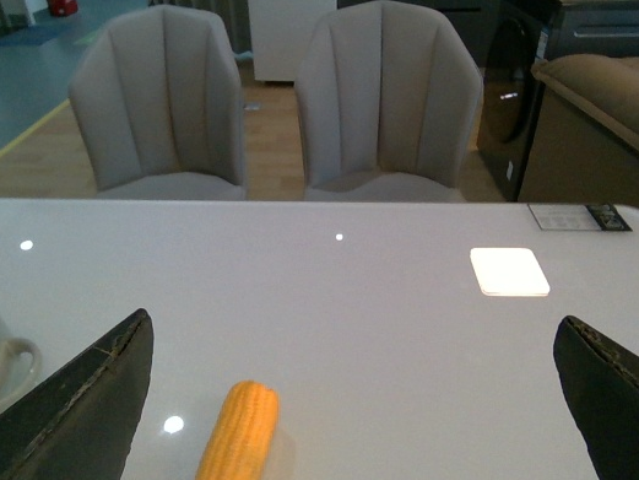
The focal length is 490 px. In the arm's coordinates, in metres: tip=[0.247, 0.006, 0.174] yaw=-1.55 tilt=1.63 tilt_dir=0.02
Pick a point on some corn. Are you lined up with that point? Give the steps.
Corn: at (237, 448)
Spot straight below the gripper: below the picture
Gap right in the picture ≈ -0.077 m
Gap up in the picture ≈ 0.182 m
Picture right, in the arm's axes = (cos(yaw), sin(yaw)) = (cos(-1.55), sin(-1.55)) = (0.021, -1.000)
Picture up, in the arm's axes = (-sin(yaw), cos(yaw)) = (1.000, 0.021)
Move = gap right · picture right + gap up · picture up = -0.077 · (0.021, -1.000) + 0.182 · (1.000, 0.021) = (0.180, 0.081) m
Goal = tip + move = (0.247, 0.006) + (0.180, 0.081) = (0.427, 0.087) m
Distance to move = √(0.180² + 0.081²) = 0.197 m
Lined up (within 0.02 m)? 0.197 ≥ 0.02, so no
